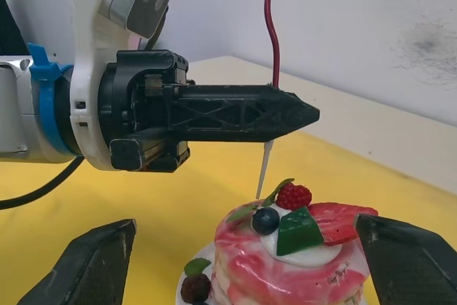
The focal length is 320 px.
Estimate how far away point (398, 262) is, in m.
0.079
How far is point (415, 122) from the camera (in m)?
0.530
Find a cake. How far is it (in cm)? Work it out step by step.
Pixel: (291, 272)
Edges: (215, 250), (359, 302)
Apparent span = √((359 - 215)² + (302 - 250)²) = 153 px
True span ≈ 8.0 cm
Distance = focal length × true span / apparent span = 320 × 8.0 / 153 = 16.7 cm
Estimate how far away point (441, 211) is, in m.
0.315
